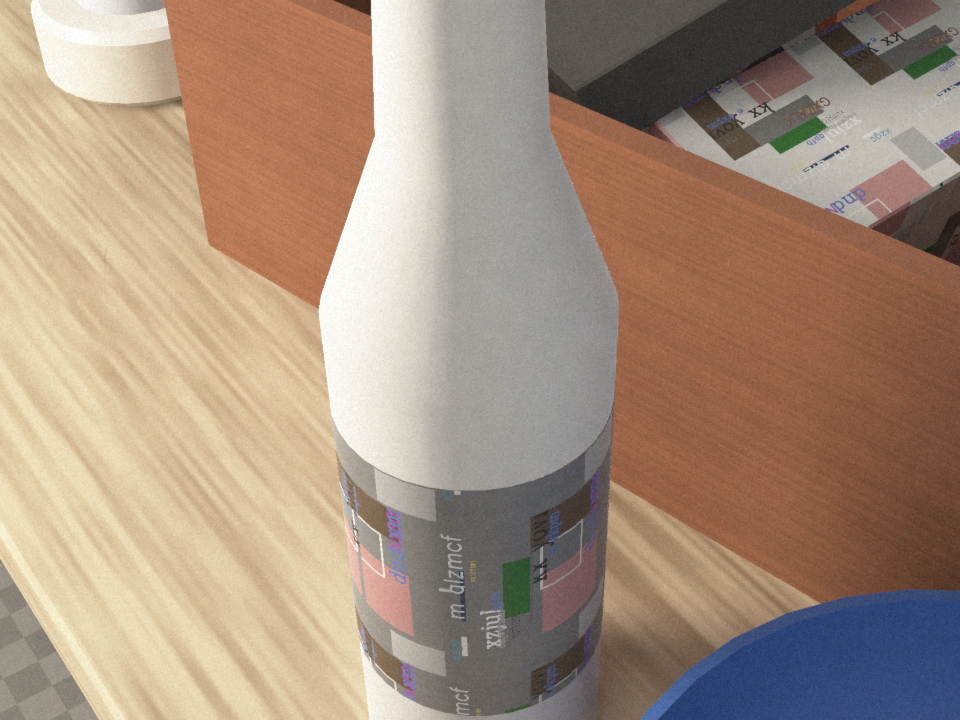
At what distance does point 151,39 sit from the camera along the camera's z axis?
0.587 metres

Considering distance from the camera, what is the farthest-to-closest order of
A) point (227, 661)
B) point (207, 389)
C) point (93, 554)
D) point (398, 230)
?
1. point (207, 389)
2. point (93, 554)
3. point (227, 661)
4. point (398, 230)

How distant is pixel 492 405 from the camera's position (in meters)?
0.264

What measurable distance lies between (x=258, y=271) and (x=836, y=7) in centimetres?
22.2

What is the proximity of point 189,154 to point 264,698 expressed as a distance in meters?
0.271

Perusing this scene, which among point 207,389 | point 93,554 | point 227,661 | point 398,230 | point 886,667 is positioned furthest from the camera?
point 207,389

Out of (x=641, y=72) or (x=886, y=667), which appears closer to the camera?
(x=886, y=667)

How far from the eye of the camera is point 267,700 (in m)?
0.381

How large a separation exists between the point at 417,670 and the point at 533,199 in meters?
0.122

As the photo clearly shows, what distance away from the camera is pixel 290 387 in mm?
474

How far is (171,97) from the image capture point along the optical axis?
0.606 m

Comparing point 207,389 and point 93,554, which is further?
point 207,389

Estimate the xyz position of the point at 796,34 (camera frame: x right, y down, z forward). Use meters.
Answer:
(0.092, -0.095, 0.417)

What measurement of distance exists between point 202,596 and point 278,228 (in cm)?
14.2

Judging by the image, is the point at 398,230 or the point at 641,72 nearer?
the point at 398,230

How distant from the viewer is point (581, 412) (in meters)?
0.278

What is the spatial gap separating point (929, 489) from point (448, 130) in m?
0.174

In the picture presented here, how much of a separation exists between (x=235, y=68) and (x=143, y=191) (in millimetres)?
117

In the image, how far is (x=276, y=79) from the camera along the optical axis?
44.8 cm

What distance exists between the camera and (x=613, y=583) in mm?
408

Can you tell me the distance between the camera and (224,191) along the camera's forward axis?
1.659 ft

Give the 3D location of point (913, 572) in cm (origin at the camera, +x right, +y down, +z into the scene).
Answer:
(11.2, 5.5, 36.9)

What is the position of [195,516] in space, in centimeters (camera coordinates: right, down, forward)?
(-8.6, 4.7, 43.1)
